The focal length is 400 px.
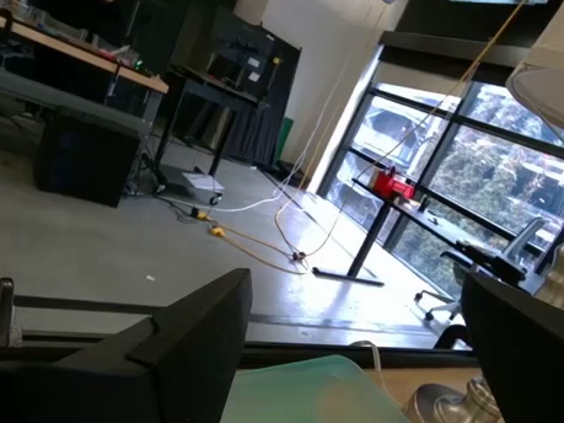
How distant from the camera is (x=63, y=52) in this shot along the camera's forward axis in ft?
7.31

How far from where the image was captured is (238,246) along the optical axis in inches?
113.29

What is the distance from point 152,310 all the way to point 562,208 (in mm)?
3177

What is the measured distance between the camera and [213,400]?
8.2cm

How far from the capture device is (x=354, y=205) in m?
4.67

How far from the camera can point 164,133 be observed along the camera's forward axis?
324.0cm

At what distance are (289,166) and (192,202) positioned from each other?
184.4 centimetres

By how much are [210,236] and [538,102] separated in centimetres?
262.9

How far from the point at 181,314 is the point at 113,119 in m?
2.64

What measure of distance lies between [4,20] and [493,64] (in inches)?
144.17

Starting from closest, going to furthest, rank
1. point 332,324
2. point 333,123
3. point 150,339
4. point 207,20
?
1. point 150,339
2. point 332,324
3. point 207,20
4. point 333,123

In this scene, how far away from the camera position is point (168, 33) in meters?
3.29

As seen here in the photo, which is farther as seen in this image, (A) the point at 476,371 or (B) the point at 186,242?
(B) the point at 186,242

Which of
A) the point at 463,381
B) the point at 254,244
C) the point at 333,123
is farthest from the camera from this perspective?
the point at 333,123

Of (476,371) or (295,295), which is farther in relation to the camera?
(295,295)

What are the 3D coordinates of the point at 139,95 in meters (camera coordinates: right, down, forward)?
(-0.911, -0.748, 2.658)

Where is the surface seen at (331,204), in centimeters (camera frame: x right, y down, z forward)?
(62.3, -8.4, 496.6)

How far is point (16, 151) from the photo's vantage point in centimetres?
280.3

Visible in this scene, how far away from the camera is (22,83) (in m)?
2.25

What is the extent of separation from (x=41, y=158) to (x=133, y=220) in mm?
600

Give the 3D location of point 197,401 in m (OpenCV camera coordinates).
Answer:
(-0.016, 0.035, 0.074)

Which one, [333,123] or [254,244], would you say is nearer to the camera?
[254,244]

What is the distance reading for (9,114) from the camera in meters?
2.94
